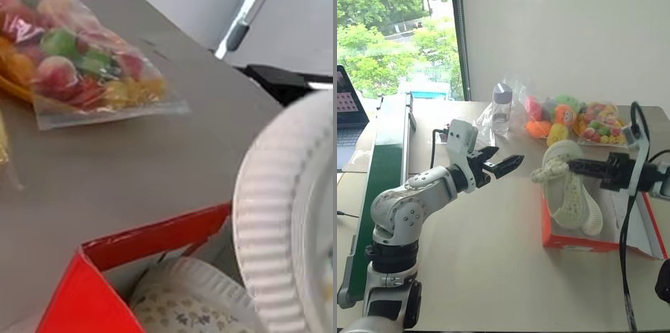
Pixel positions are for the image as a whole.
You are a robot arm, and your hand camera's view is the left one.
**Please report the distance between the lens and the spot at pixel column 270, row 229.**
approximately 18.5 cm

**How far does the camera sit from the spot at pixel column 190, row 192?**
approximately 47.9 cm

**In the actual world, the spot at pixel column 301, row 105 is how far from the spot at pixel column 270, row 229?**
approximately 4.2 cm

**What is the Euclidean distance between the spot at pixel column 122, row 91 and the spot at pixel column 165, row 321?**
approximately 25.0 cm

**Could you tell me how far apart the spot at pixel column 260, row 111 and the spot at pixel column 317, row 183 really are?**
approximately 51.5 cm

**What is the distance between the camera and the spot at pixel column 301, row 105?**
approximately 19.9 cm

